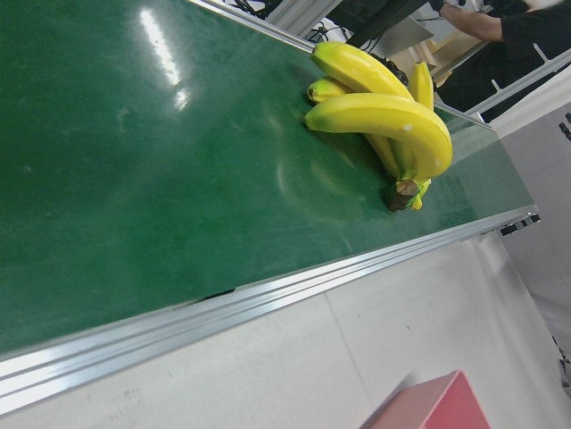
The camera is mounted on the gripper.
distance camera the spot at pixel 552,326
135.8 cm.

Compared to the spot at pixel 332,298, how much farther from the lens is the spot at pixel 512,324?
48.6 cm.

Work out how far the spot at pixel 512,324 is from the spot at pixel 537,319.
26.1 cm.

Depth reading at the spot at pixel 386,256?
40.4 cm.

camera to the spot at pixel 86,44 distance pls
24.9 cm.

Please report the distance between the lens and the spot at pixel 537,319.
132.2 cm.

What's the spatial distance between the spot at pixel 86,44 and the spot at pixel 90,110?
5.2 cm.

